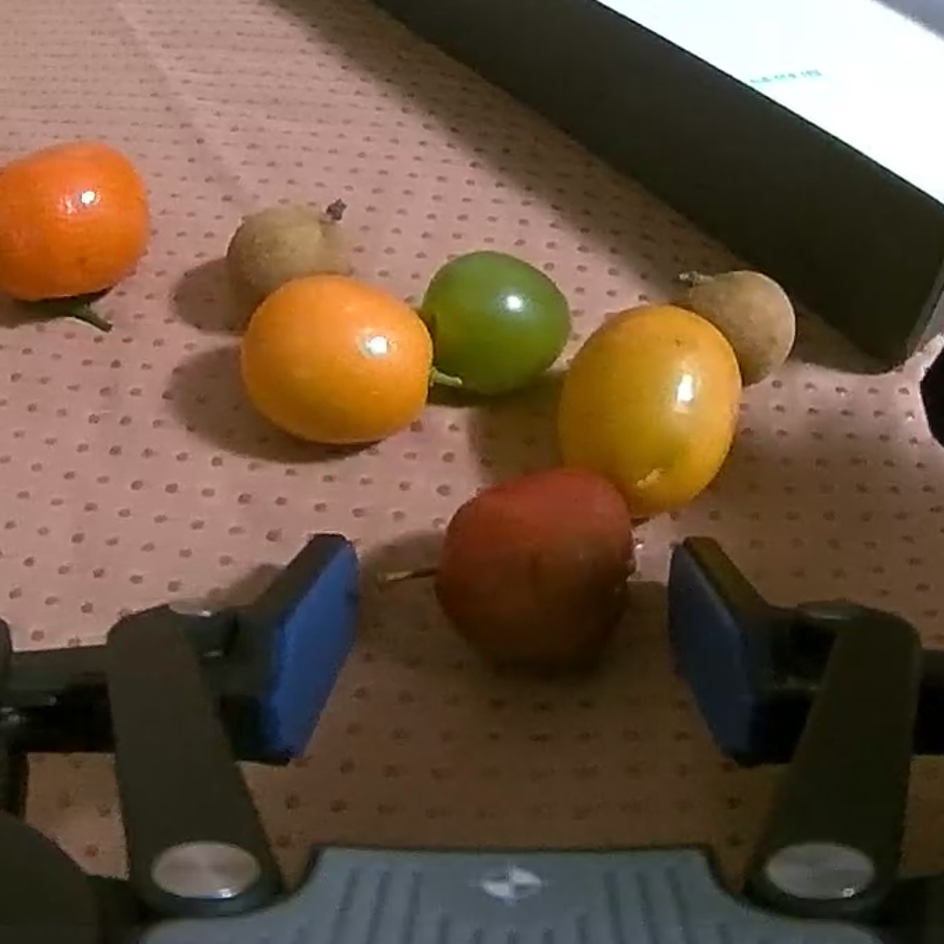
(1) Which way would a fan aimed from the green fruit near [498, 321] at the orange fruit near [335, 359] push the air, right or left as seen by the camera? Format: JSON
Solution: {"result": "left"}
(2) If I poke the left side of the green fruit near [498, 321], as seen in the image, does it move closer to the orange fruit near [335, 359]? Format: JSON
Solution: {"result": "no"}
